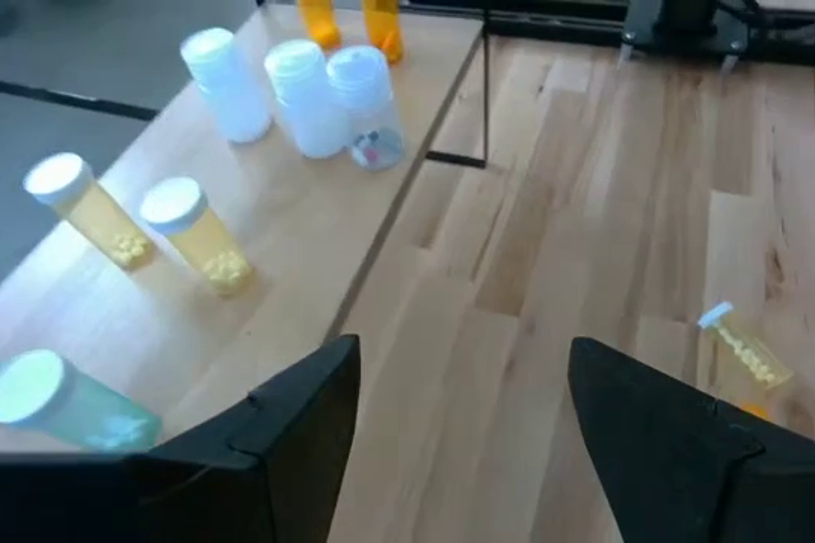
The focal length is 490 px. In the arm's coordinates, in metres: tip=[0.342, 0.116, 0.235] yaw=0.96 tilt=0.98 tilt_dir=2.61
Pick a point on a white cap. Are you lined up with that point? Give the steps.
White cap: at (174, 205)
Where the gripper would land, going straight down: (494, 532)
Offset right in the picture ≈ -0.123 m
Offset up in the picture ≈ 0.096 m
Picture right, in the arm's axes = (cos(yaw), sin(yaw)) = (cos(0.96), sin(0.96)) = (0.574, 0.819)
Picture up, in the arm's axes = (-sin(yaw), cos(yaw)) = (-0.819, 0.574)
Move = offset right * picture right + offset up * picture up = -0.123 * (0.574, 0.819) + 0.096 * (-0.819, 0.574) = (-0.149, -0.046) m
Goal = tip + move = (0.342, 0.116) + (-0.149, -0.046) = (0.193, 0.070) m
Distance to move = sqrt((-0.149)^2 + (-0.046)^2) = 0.156 m
Lined up (within 0.02 m)? 0.156 >= 0.02, so no
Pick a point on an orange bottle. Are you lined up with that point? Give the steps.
Orange bottle: at (385, 36)
Where the gripper would land, going straight down: (494, 532)
Offset right in the picture ≈ -0.049 m
Offset up in the picture ≈ 0.282 m
Picture right, in the arm's axes = (cos(yaw), sin(yaw)) = (cos(0.96), sin(0.96)) = (0.574, 0.819)
Picture up, in the arm's axes = (-sin(yaw), cos(yaw)) = (-0.819, 0.574)
Move = offset right * picture right + offset up * picture up = -0.049 * (0.574, 0.819) + 0.282 * (-0.819, 0.574) = (-0.259, 0.122) m
Goal = tip + move = (0.342, 0.116) + (-0.259, 0.122) = (0.083, 0.238) m
Distance to move = sqrt((-0.259)^2 + 0.122^2) = 0.286 m
Lined up (within 0.02 m)? 0.286 >= 0.02, so no
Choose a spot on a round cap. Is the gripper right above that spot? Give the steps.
Round cap: at (23, 389)
Where the gripper would land, going straight down: (494, 532)
Offset right in the picture ≈ -0.152 m
Offset up in the picture ≈ 0.015 m
Picture right, in the arm's axes = (cos(yaw), sin(yaw)) = (cos(0.96), sin(0.96)) = (0.574, 0.819)
Picture up, in the arm's axes = (-sin(yaw), cos(yaw)) = (-0.819, 0.574)
Move = offset right * picture right + offset up * picture up = -0.152 * (0.574, 0.819) + 0.015 * (-0.819, 0.574) = (-0.100, -0.116) m
Goal = tip + move = (0.342, 0.116) + (-0.100, -0.116) = (0.242, 0.000) m
Distance to move = sqrt((-0.100)^2 + (-0.116)^2) = 0.153 m
Lined up (within 0.02 m)? 0.153 >= 0.02, so no
